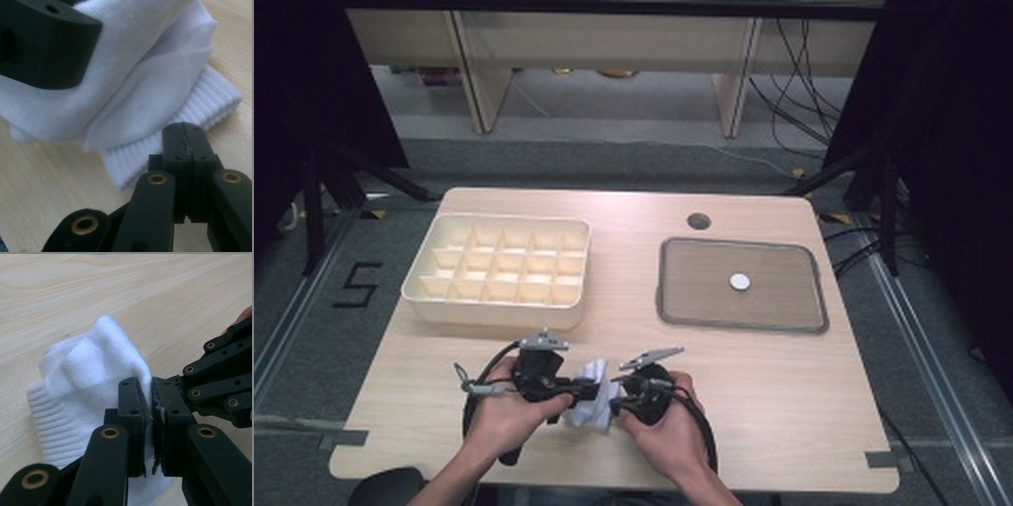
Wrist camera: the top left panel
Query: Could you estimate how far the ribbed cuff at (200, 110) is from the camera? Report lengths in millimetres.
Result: Approximately 90 mm
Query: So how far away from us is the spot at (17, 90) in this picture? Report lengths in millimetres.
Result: Approximately 75 mm
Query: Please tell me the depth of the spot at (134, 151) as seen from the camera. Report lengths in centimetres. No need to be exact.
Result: Approximately 10 cm
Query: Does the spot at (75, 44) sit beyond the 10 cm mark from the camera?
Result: No
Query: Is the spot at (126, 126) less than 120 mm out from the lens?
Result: Yes
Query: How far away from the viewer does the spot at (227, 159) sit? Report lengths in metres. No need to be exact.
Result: Approximately 0.11 m
